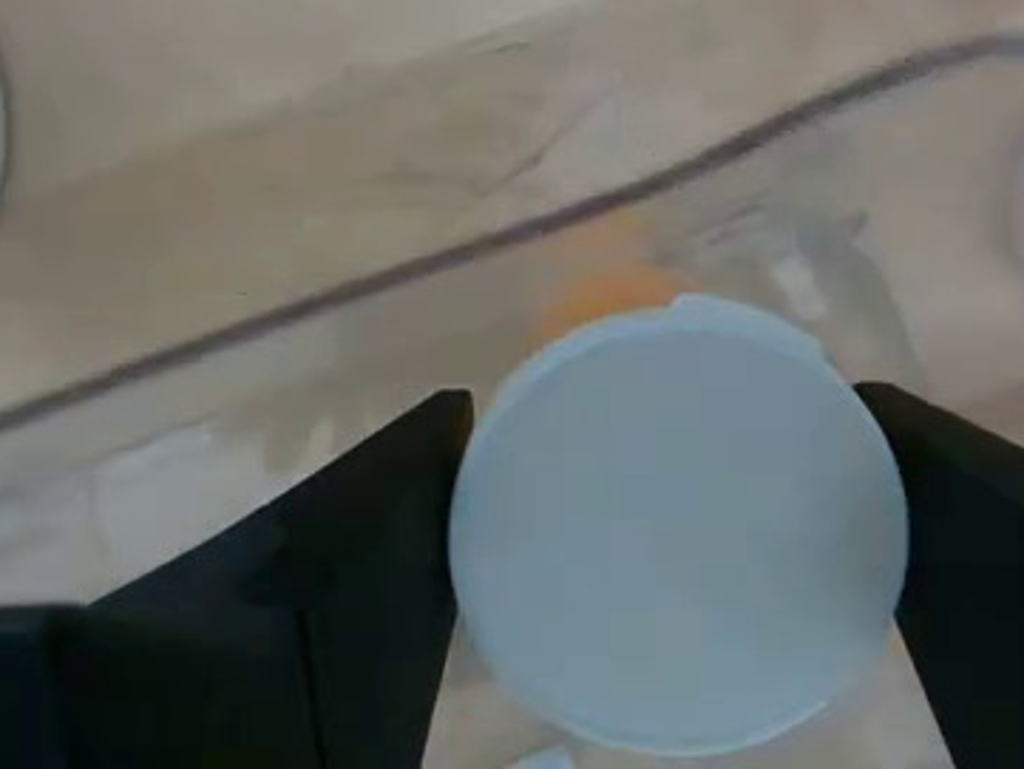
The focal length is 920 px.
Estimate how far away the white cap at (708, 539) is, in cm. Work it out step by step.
True size ≈ 4.3 cm
Endpoints: (470, 446), (895, 612)
Size in the image = sqrt((895 - 470)^2 + (612 - 446)^2) = 456 px
Depth = focal length * true size / size in the image = 920 * 4.3 / 456 = 8.7 cm
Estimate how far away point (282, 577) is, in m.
0.06
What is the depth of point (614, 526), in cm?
8.4
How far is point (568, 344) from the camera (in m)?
0.09
